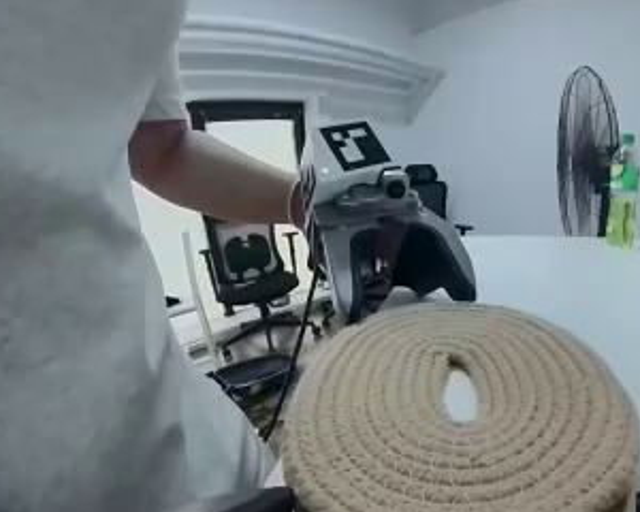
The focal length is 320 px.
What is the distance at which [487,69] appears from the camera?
7.593 feet

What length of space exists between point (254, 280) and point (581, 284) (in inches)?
88.38

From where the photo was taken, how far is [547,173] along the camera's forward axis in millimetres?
1970

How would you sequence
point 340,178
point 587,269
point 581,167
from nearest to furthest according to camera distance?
point 340,178
point 587,269
point 581,167

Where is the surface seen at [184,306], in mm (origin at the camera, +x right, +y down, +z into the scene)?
(-1016, 333, 2526)

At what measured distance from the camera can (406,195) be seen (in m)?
0.30

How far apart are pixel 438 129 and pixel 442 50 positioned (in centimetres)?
72.7

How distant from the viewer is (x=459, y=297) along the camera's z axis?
0.26 m

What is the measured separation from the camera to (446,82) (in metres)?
2.70

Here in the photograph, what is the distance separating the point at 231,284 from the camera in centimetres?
240.4

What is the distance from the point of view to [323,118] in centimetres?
288.7

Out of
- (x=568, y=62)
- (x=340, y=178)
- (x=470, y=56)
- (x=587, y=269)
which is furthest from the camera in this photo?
(x=470, y=56)

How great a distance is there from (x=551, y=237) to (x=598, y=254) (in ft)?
0.72

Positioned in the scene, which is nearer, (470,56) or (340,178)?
(340,178)

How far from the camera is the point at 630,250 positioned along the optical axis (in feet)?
1.48

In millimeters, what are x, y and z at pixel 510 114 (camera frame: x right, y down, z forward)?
(1338, -1175, 2183)

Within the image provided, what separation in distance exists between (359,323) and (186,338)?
2.43 metres

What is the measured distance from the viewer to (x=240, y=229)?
2.52 metres

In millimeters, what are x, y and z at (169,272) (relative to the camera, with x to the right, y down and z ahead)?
(-1116, 84, 2540)

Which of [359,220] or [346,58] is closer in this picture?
[359,220]

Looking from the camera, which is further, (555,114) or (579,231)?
(555,114)

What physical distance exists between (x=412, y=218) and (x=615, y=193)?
53.0cm

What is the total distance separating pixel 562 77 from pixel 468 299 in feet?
8.14
